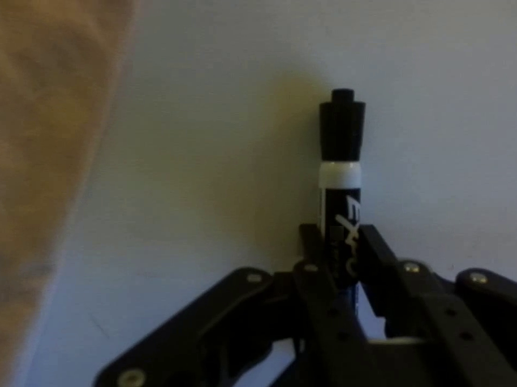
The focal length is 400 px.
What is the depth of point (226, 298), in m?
0.110
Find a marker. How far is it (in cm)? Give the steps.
Pixel: (342, 111)
Endpoints: (319, 199), (360, 200)
Span in pixels = √((360 - 319)² + (200 - 199)²) = 41 px
Real span ≈ 1.6 cm
Distance = focal length × real span / span in pixels = 400 × 1.6 / 41 = 15.6 cm
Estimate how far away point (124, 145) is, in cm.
16.5
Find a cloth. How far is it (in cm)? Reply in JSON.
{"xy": [21, 57], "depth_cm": 15.8}
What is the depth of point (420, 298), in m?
0.103
